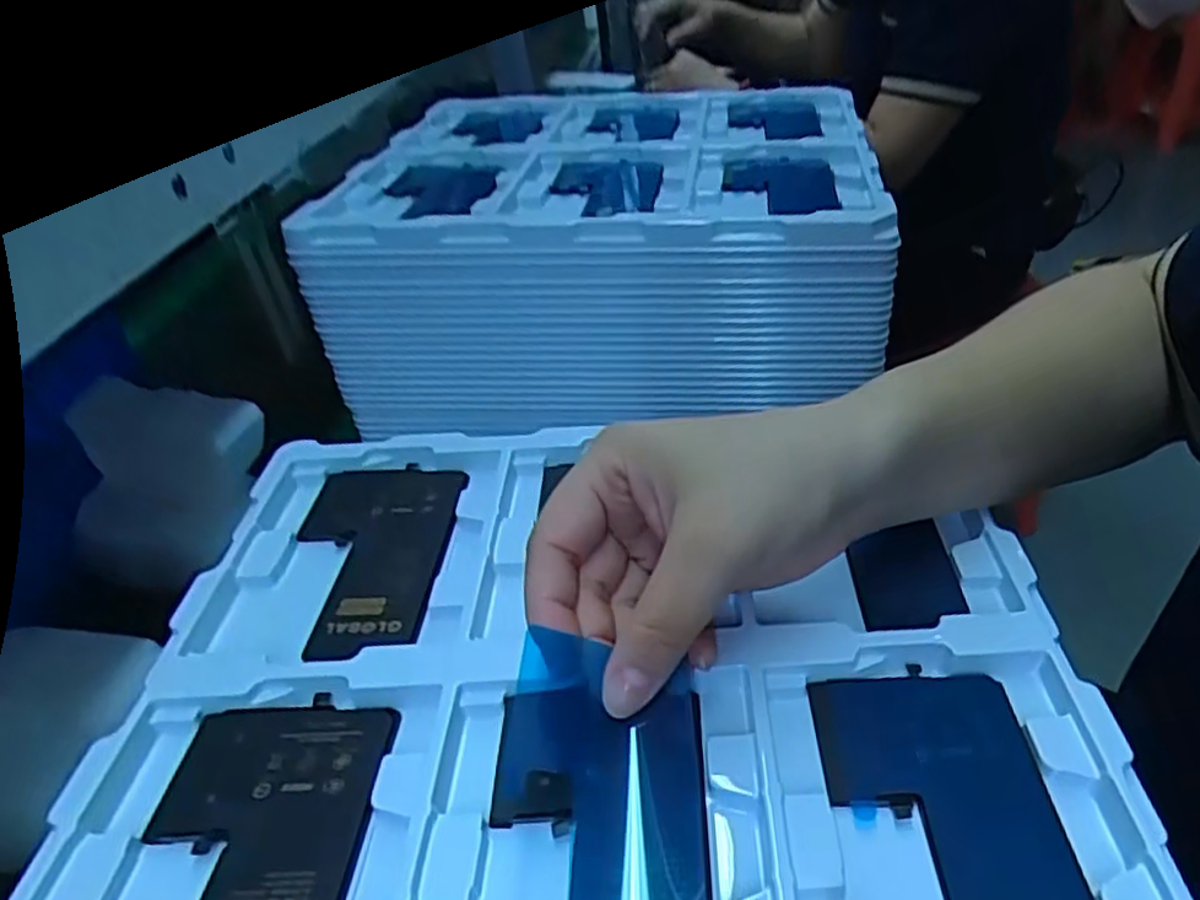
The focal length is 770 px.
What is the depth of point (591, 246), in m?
0.472
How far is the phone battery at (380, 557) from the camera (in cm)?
31.9
